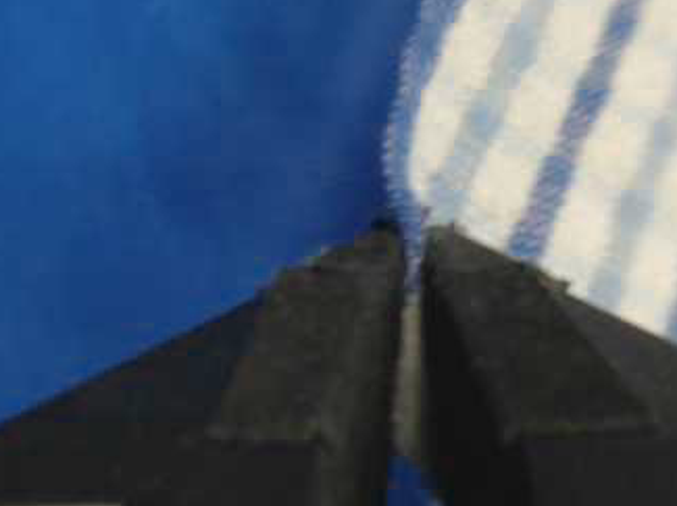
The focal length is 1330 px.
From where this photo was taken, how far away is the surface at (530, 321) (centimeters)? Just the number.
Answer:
10.8
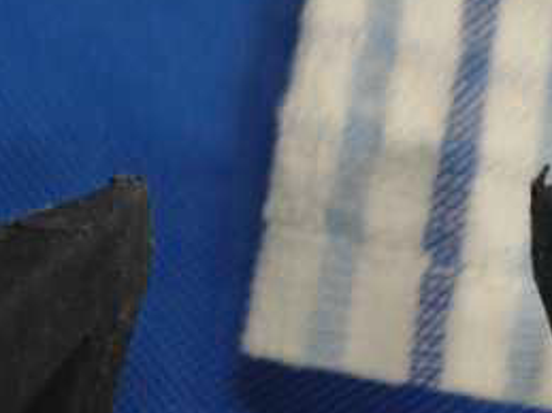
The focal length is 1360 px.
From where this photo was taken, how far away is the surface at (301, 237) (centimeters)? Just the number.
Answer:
18.4
